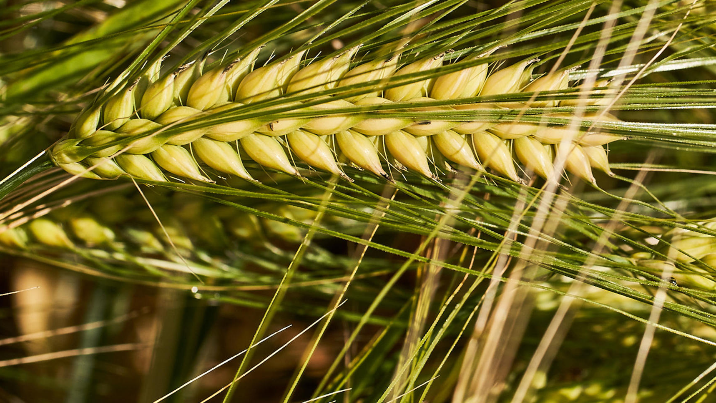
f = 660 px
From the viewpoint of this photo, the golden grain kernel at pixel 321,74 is 83 millimeters away.
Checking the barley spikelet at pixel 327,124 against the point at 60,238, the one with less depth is the barley spikelet at pixel 327,124.
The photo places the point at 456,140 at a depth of 88 millimeters.
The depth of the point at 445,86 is 87 millimeters.
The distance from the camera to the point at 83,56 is 107 millimeters.
